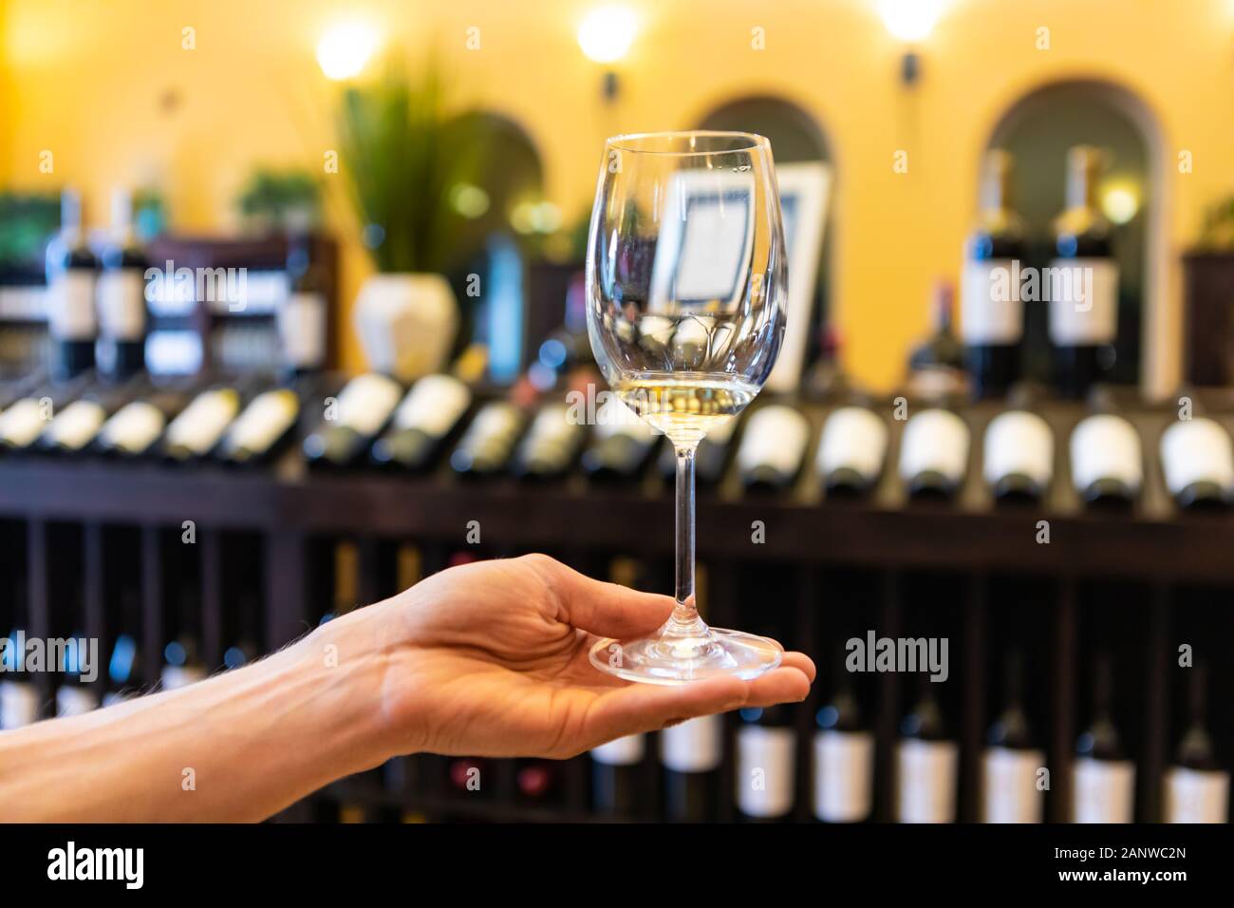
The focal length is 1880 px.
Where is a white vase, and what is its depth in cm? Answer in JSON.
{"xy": [406, 324], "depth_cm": 246.3}
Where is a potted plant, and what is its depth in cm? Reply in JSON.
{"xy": [408, 213], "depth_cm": 255.2}
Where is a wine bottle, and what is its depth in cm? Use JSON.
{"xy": [1082, 280], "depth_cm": 216.7}
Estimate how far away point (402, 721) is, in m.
1.507
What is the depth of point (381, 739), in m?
1.516
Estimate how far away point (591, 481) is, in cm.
217.7
